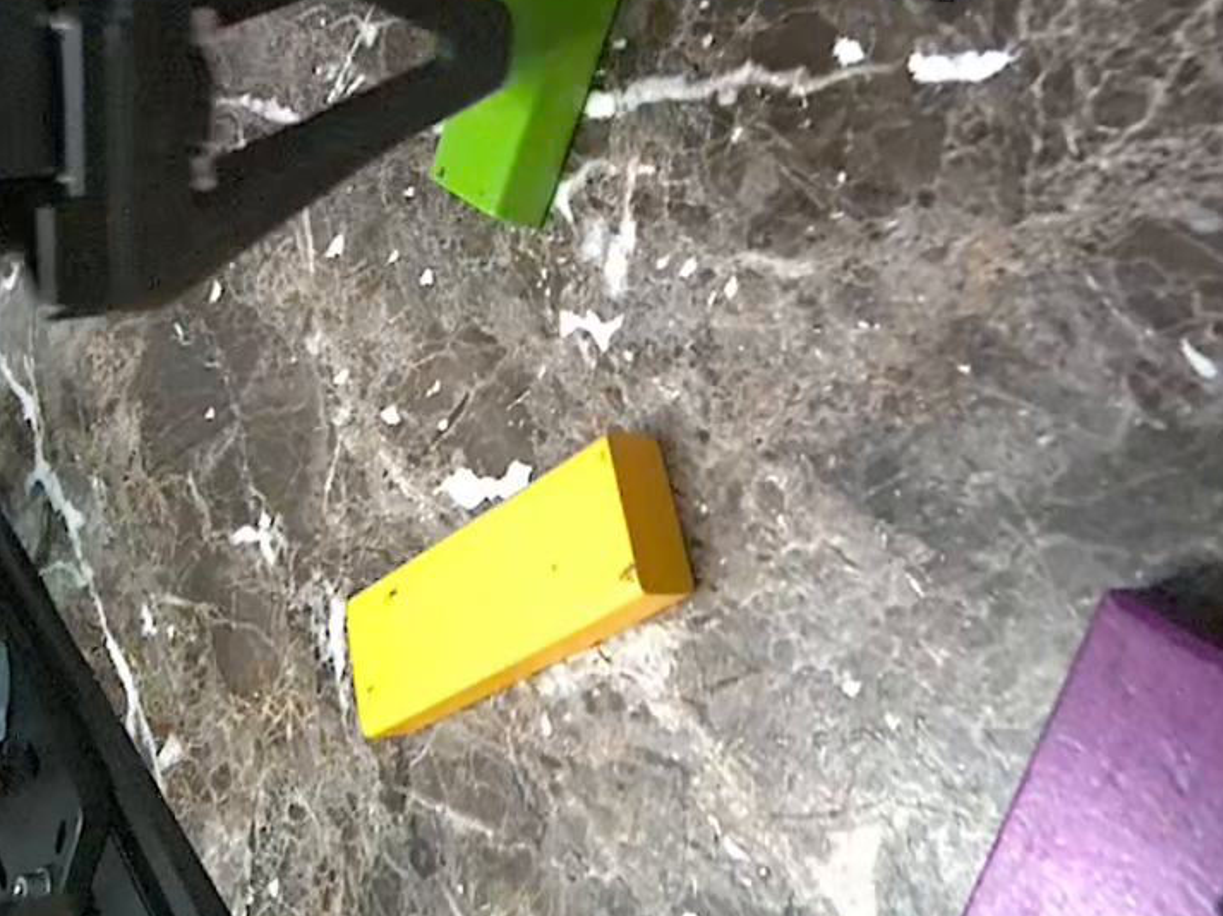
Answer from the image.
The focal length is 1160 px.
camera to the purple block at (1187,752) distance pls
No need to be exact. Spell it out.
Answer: one hundred forty millimetres
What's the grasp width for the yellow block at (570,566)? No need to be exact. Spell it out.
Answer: thirty-two millimetres
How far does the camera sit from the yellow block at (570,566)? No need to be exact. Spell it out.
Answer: two hundred seventeen millimetres
